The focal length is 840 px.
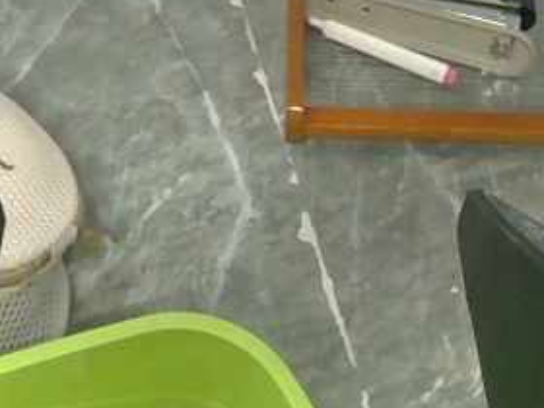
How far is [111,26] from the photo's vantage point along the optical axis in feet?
1.947

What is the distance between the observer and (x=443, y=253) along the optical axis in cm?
50.5

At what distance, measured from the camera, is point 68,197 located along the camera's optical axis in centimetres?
45.7

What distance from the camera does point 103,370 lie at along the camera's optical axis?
15.96 inches

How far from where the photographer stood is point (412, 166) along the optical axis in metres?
0.535

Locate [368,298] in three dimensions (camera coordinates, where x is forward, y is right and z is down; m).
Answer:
(0.490, 0.055, 0.053)

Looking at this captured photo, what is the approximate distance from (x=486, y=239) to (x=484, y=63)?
17.15 inches

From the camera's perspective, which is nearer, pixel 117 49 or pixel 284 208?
pixel 284 208

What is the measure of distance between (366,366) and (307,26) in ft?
0.796

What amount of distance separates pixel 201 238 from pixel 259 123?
3.57 inches

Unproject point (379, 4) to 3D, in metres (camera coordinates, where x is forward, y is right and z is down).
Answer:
(0.549, 0.072, -0.133)

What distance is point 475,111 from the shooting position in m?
0.528

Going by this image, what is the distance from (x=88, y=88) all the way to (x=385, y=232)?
8.74 inches

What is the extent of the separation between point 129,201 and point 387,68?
0.639ft

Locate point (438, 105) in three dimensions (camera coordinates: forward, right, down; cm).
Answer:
(55.2, 11.0, -6.5)

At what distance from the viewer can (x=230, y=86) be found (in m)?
0.566

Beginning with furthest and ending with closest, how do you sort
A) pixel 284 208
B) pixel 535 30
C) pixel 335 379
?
1. pixel 535 30
2. pixel 284 208
3. pixel 335 379

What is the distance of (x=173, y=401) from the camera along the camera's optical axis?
43.7 centimetres

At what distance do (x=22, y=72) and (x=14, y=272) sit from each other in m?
0.213

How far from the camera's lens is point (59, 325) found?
461 millimetres

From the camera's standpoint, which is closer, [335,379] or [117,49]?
[335,379]

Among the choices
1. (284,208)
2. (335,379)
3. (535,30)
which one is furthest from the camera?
(535,30)
